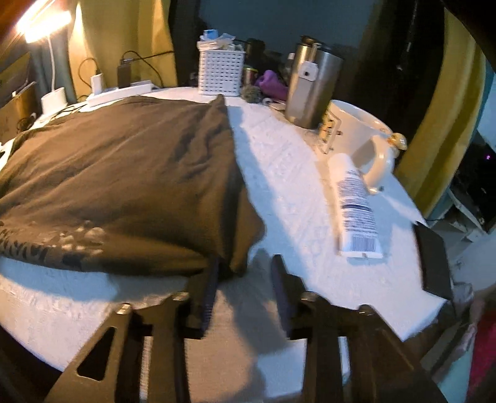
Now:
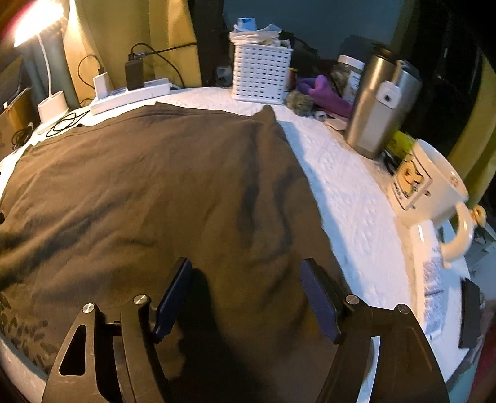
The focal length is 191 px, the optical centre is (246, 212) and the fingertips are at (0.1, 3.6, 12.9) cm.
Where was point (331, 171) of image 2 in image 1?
[260, 132]
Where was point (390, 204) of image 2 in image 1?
[315, 154]
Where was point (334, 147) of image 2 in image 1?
[270, 120]
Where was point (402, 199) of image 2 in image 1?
[323, 145]
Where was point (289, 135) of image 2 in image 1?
[231, 112]
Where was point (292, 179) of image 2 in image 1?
[220, 131]
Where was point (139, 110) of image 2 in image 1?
[124, 100]
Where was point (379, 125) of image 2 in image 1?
[303, 96]
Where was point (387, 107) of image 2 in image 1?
[307, 80]
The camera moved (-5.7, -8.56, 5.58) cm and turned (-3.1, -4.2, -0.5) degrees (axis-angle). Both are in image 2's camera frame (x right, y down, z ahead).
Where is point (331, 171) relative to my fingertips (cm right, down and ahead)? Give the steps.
In image 1: (260, 132)
Lens distortion: too large to triangulate
Depth by eye ≈ 20.2 cm
Right of the camera ≈ 9.8 cm
Down from the camera ≈ -4.7 cm
From the fingertips = (right, down, depth) - fingertips = (9.8, -4.7, 20.2) - (0.1, 3.6, 12.9) = (9.7, -8.3, 7.3) cm
Between the fingers? no
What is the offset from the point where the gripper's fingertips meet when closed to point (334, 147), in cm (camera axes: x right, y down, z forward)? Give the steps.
In image 1: (270, 120)
Lens distortion: too large to triangulate
Depth by eye ≈ 23.7 cm
Right of the camera ≈ 12.2 cm
Down from the camera ≈ -9.1 cm
From the fingertips = (right, down, depth) - fingertips = (12.2, -9.1, 23.7) - (0.1, 3.6, 12.9) = (12.1, -12.7, 10.8) cm
Between the fingers? no
